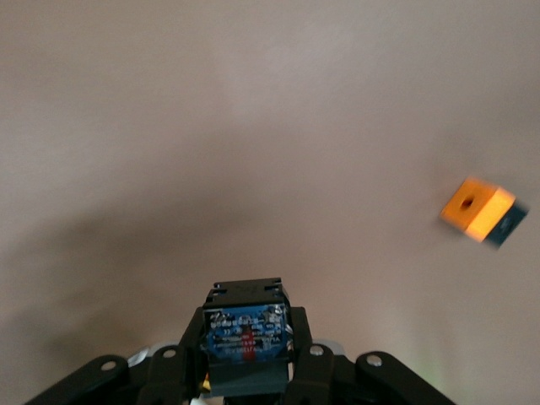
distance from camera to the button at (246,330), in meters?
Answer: Approximately 0.138 meters
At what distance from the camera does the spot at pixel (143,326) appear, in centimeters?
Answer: Approximately 58.8 centimeters
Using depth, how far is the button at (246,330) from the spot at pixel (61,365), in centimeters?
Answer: Approximately 65.5 centimeters
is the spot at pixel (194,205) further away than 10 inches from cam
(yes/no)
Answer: Yes
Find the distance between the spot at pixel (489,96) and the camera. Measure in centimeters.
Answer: Approximately 48.8 centimeters
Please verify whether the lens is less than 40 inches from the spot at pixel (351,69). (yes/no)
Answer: Yes
